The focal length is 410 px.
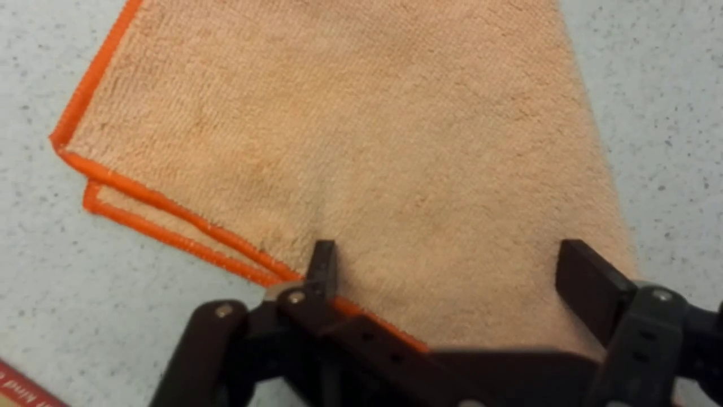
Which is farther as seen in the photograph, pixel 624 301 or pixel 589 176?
pixel 589 176

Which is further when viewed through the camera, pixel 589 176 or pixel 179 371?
pixel 589 176

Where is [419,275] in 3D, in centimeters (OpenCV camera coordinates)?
(2.2, 2.7, 16.0)

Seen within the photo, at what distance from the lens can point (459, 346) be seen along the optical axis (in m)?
0.16

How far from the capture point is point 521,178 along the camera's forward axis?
15.9 centimetres

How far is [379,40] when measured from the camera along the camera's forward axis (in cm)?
15.6

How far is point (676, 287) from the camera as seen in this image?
0.534 feet

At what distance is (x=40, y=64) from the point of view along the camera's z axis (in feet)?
0.53

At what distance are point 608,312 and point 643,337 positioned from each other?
0.04 metres

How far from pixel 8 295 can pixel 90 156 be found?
6.5cm

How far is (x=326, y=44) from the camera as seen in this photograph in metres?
0.16

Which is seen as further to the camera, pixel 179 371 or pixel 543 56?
pixel 543 56

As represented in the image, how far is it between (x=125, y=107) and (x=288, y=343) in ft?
0.37

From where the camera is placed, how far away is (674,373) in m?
0.08

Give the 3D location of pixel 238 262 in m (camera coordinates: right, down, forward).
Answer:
(-0.048, 0.022, 0.161)

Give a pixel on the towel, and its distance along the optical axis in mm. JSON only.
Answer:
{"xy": [362, 124], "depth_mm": 157}

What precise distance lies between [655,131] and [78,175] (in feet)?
0.74

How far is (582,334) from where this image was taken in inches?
6.41
